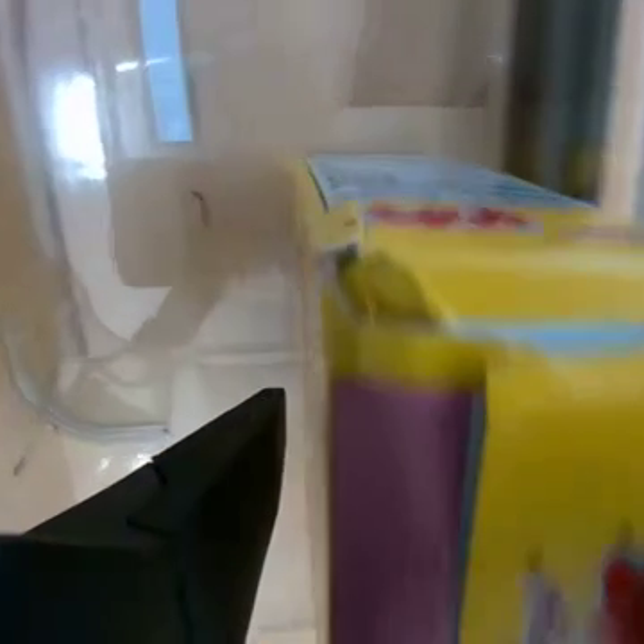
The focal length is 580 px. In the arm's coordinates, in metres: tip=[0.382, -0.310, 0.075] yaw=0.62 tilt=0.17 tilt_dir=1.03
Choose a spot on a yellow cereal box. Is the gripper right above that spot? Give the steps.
Yellow cereal box: at (551, 412)
Spot straight below the gripper: (362, 311)
Error right in the image ≈ -0.005 m (measured parallel to the ground, though from here the point appears right of the landing spot)
Error up in the image ≈ 0.028 m (measured parallel to the ground, though from here the point appears below the landing spot)
Image right, in the arm's axes = (cos(yaw), sin(yaw)) = (cos(0.62), sin(0.62)) = (0.814, 0.581)
Image up, in the arm's axes = (-sin(yaw), cos(yaw)) = (-0.581, 0.814)
Move = error right × image right + error up × image up = -0.005 × (0.814, 0.581) + 0.028 × (-0.581, 0.814) = (-0.020, 0.020) m
Goal = tip + move = (0.382, -0.310) + (-0.020, 0.020) = (0.362, -0.290) m
Distance to move = √((-0.020)² + 0.020²) = 0.028 m
Lined up (within 0.02 m)? 0.028 ≥ 0.02, so no
